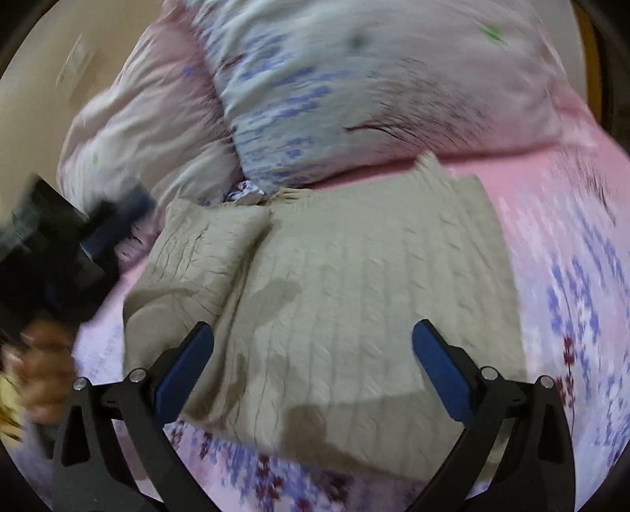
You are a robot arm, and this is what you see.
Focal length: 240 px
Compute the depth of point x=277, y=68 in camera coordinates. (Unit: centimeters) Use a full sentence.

Looking through the camera, point x=277, y=68 is about 17.1 centimeters away.

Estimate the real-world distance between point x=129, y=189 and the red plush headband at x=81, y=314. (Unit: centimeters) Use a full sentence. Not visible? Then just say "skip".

skip

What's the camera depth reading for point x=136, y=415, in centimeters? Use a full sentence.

Relative to the camera, point x=136, y=415 sits at a depth of 4.4 centimeters.

